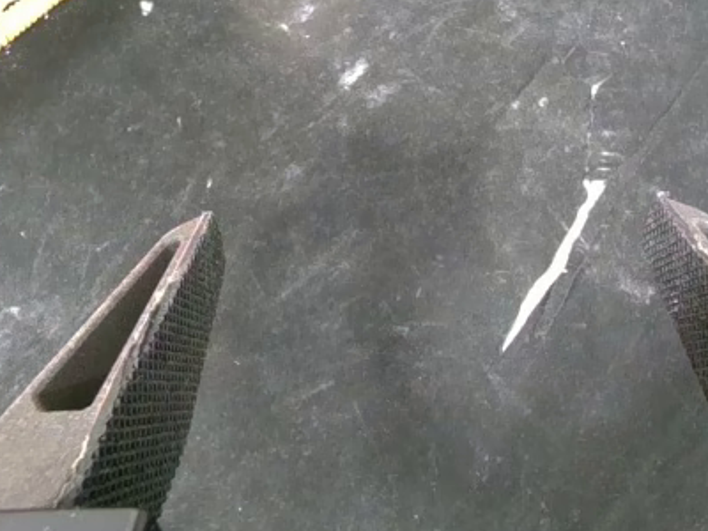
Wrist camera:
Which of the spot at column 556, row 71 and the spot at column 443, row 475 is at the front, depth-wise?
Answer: The spot at column 443, row 475.
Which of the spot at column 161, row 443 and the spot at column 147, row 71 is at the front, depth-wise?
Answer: The spot at column 161, row 443.
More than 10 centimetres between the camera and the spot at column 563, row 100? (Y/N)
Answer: Y.
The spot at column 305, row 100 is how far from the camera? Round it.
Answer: About 23 centimetres.
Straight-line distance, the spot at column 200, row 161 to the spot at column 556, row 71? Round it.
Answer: About 16 centimetres.
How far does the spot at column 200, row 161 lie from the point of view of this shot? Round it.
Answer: About 23 centimetres.
